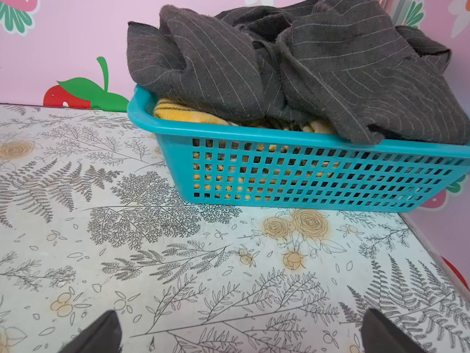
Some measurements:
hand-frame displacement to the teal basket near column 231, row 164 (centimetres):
left: 1, up: 0, forward: 14
